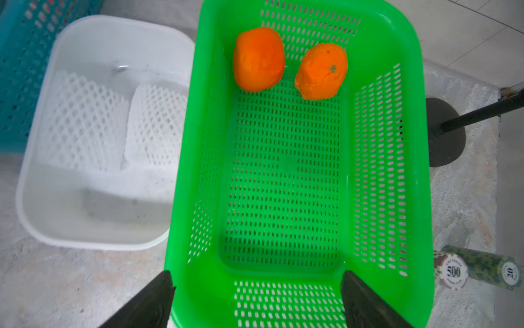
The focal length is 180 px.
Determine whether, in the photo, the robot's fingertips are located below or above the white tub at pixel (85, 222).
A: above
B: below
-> B: below
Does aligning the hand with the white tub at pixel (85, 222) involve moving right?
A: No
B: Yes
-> A: No
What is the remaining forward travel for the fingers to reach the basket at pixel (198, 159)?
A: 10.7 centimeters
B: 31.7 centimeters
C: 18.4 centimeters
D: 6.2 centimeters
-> A: 10.7 centimeters
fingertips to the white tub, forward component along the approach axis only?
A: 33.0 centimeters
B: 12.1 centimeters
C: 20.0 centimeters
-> B: 12.1 centimeters
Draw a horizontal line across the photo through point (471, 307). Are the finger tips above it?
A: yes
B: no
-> A: yes
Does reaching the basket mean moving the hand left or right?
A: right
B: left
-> B: left
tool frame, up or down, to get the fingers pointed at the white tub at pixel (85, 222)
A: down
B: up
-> A: down
